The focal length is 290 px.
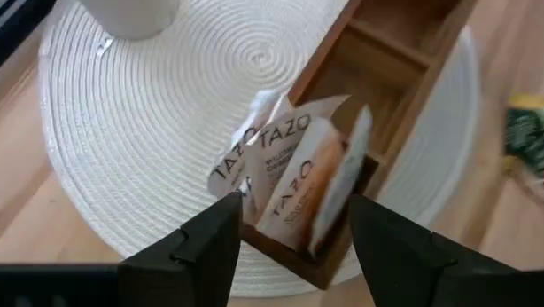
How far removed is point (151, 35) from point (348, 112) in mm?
177

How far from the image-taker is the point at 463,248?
0.216 feet

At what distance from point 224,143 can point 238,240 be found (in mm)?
135

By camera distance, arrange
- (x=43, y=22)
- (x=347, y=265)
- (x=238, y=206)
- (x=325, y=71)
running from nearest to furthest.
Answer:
(x=238, y=206), (x=347, y=265), (x=325, y=71), (x=43, y=22)

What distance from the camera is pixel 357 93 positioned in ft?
0.75

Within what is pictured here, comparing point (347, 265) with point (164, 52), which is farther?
point (164, 52)

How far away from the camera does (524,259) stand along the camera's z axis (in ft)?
0.67

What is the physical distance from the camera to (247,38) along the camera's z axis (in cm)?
24.7

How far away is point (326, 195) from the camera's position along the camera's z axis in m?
0.15

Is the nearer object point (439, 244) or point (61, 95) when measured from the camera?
point (439, 244)

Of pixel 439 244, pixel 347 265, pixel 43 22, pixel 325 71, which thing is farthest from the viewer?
pixel 43 22

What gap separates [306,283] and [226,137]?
0.12 metres

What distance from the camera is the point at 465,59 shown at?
0.24 meters

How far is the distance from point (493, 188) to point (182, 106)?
25.3cm

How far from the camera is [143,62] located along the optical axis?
0.24 meters

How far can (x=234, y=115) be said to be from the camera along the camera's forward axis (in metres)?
0.23

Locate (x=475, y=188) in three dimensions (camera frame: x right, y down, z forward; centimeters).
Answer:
(15.8, 2.7, 21.8)

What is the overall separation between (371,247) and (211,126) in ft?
0.55

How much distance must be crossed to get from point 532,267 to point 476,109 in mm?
125

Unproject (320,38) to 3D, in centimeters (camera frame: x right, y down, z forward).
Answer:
(4.2, -9.9, 24.8)

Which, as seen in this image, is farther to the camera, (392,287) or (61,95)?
(61,95)

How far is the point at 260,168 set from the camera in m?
0.14

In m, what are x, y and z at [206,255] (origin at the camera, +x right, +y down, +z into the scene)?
(-0.014, 0.023, 0.063)
